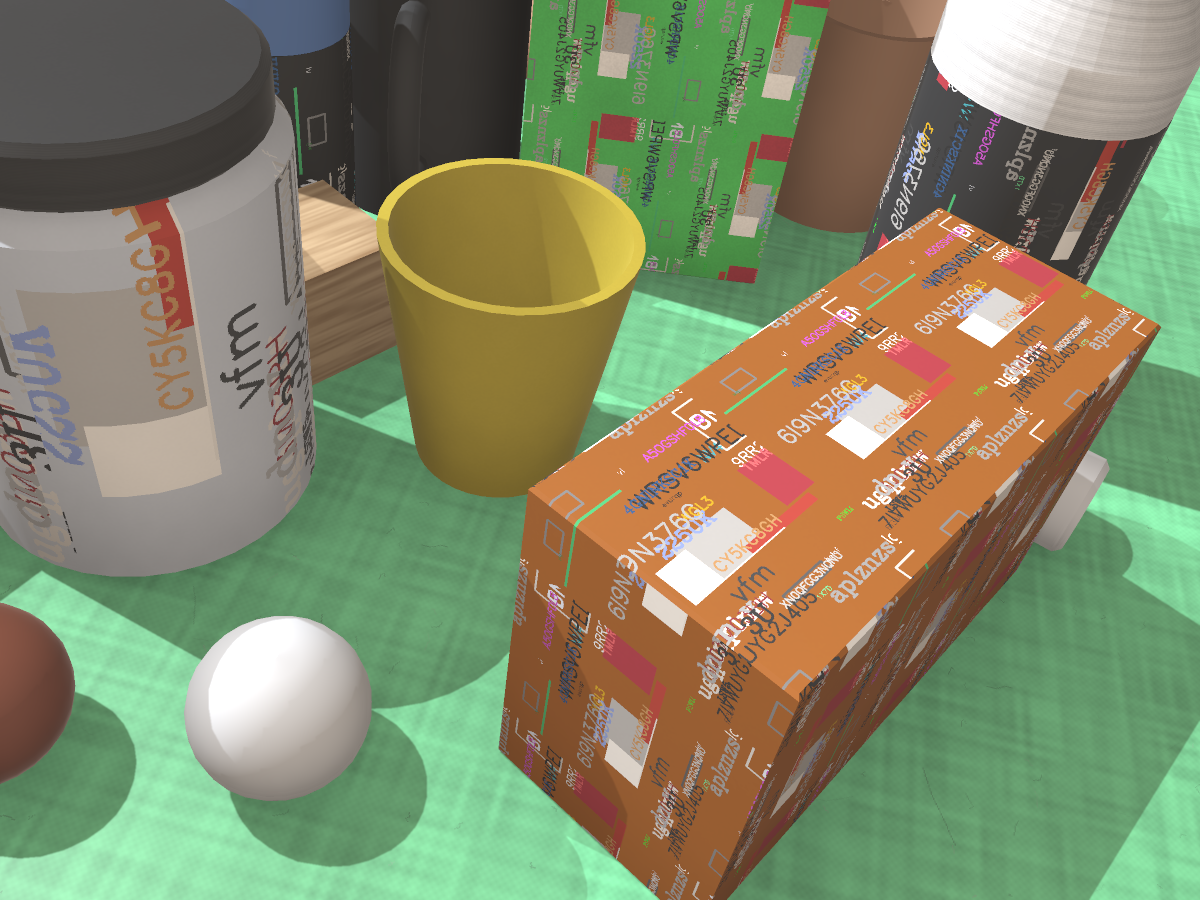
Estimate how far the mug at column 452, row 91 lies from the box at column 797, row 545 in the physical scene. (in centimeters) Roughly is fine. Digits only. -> 24
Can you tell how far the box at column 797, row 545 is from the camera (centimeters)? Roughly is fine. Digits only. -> 21
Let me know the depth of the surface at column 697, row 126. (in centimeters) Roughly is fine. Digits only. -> 38
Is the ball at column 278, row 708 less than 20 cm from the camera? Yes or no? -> No.
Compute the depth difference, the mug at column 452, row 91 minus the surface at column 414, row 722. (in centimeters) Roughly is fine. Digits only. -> 11
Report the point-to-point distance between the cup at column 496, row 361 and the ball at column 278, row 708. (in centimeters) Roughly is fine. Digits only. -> 10
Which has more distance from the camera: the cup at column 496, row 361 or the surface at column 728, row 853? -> cup at column 496, row 361
